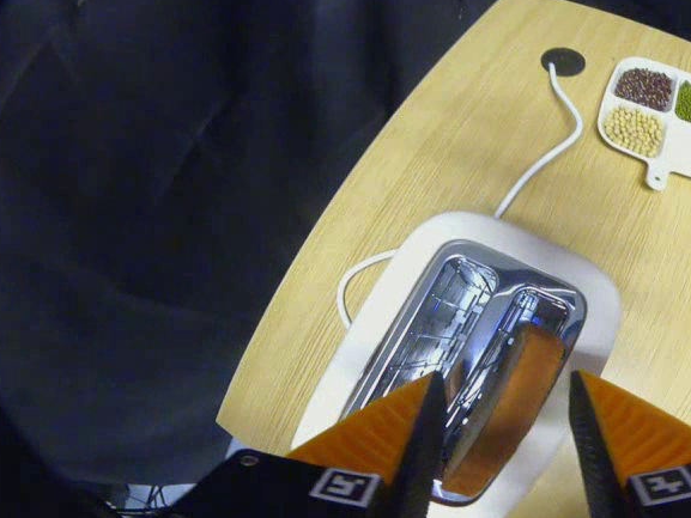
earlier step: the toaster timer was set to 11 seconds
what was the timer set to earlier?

11 seconds

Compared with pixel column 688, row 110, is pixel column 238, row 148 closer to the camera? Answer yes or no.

No

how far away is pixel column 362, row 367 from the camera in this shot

20.7 centimeters

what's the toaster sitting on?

a wooden table

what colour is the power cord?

white

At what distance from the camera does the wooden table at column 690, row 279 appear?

25.7 centimeters

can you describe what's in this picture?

a gripper with orange fingers is over a white toaster with a slice of bread at one slot, on a wooden table with a divided tray of beans nearby and dark fabric to the left.

